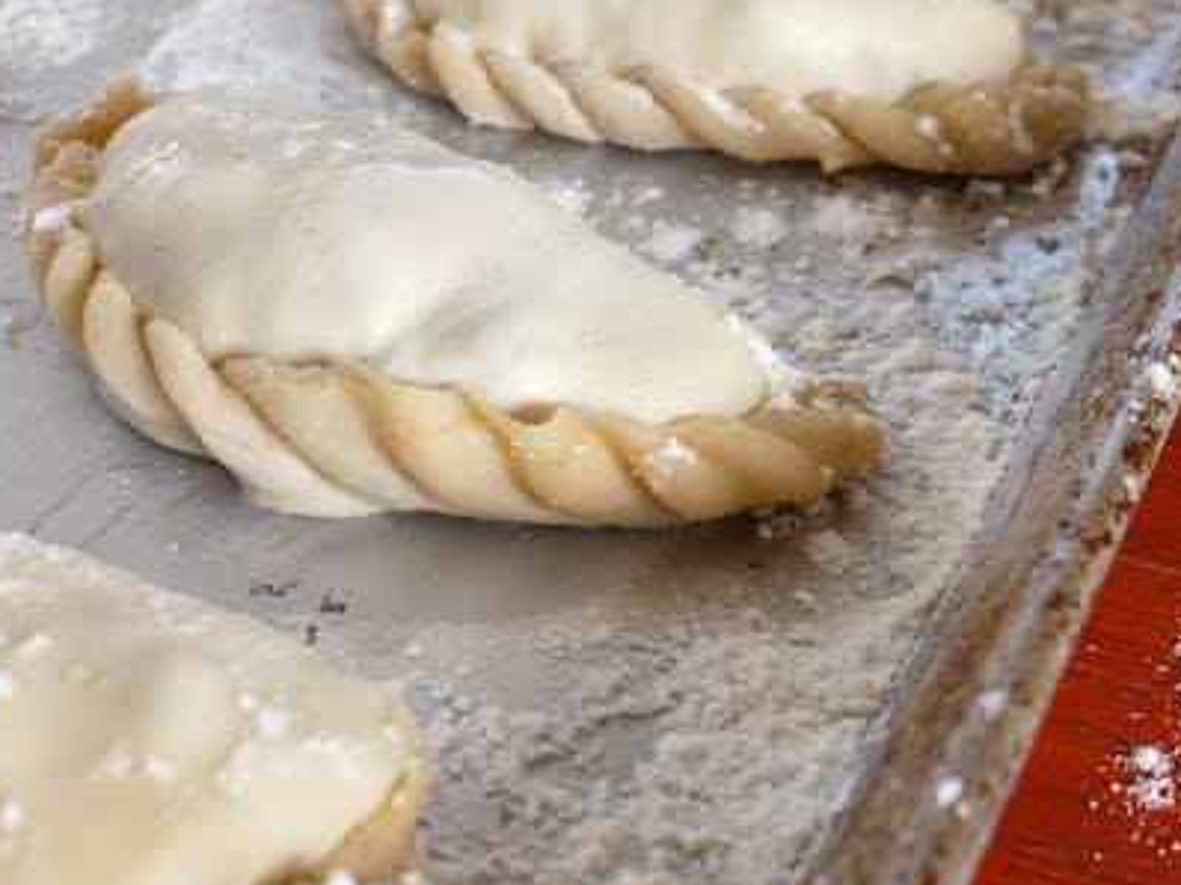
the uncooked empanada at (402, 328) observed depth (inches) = 20.3
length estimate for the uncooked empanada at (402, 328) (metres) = 0.130
